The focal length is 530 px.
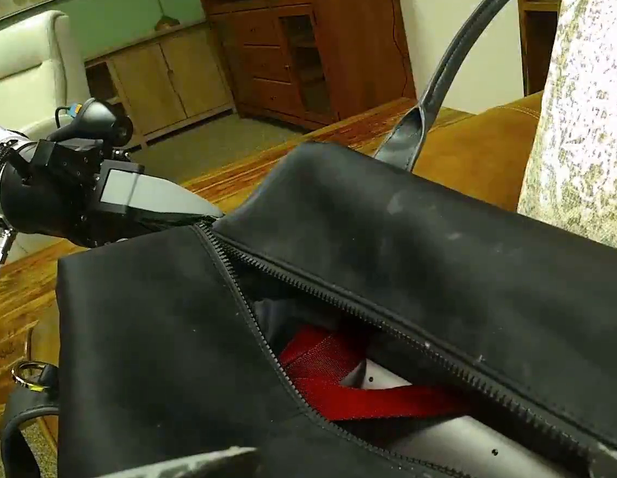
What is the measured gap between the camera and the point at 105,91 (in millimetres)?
3952

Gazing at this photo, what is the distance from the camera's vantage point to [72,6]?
405.5 centimetres

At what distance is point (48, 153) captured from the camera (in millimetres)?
377

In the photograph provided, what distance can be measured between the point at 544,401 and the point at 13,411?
225 millimetres

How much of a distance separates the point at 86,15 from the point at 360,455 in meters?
4.614

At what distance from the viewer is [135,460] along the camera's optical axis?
0.597 feet

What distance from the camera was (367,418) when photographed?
0.274 m

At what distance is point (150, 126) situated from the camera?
4081 millimetres

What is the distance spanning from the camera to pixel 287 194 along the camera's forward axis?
0.325 meters

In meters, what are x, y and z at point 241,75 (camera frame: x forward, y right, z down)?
(3.779, -0.466, -1.113)

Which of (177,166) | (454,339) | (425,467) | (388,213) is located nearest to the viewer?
(425,467)

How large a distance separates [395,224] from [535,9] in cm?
167.0

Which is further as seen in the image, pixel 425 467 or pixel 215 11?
pixel 215 11

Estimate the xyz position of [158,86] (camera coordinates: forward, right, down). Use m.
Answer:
(4.020, -1.076, -1.091)

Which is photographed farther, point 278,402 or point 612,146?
point 612,146

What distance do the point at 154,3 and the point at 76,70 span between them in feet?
5.848

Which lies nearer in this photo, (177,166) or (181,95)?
(177,166)

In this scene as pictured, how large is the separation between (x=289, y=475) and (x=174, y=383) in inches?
2.63

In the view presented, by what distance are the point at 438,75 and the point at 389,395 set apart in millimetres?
207

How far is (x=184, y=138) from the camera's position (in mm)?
3986

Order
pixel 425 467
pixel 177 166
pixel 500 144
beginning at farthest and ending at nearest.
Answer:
pixel 177 166 > pixel 500 144 > pixel 425 467

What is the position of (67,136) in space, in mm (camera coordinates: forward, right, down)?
(456, -196, -85)

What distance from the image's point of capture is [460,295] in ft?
0.664
